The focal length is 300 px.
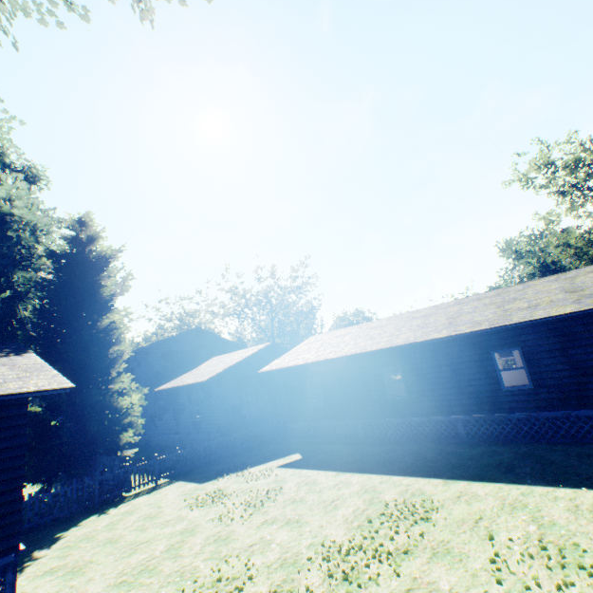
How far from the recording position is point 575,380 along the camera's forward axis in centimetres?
1101

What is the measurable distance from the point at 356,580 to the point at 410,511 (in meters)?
2.89

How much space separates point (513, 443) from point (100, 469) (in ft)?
62.9

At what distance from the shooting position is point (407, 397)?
14692mm

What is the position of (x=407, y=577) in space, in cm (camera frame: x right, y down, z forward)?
(205, 518, 557)

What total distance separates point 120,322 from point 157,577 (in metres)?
14.6

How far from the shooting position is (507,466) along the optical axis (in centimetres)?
978

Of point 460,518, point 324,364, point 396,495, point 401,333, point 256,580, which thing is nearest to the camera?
point 256,580

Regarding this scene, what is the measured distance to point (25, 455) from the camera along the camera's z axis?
24.1 ft

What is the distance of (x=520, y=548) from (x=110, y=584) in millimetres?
8754

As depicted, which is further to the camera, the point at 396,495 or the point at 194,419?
the point at 194,419

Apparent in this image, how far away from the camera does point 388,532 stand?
23.4ft

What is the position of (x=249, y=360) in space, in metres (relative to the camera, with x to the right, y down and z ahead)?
(-3.53, 4.78, 22.66)

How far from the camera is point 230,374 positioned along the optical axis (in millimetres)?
20990

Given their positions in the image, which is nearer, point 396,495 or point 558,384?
point 396,495

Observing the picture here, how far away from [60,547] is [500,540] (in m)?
12.0

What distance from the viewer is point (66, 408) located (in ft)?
47.4

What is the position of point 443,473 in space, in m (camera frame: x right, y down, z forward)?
(4.88, 5.90, 10.02)

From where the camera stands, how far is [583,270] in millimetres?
14389

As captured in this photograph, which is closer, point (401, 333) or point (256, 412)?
point (401, 333)

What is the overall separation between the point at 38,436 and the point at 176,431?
9485 mm

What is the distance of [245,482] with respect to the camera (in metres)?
12.5

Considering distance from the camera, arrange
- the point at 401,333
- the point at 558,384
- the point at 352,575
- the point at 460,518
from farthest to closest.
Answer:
the point at 401,333 → the point at 558,384 → the point at 460,518 → the point at 352,575
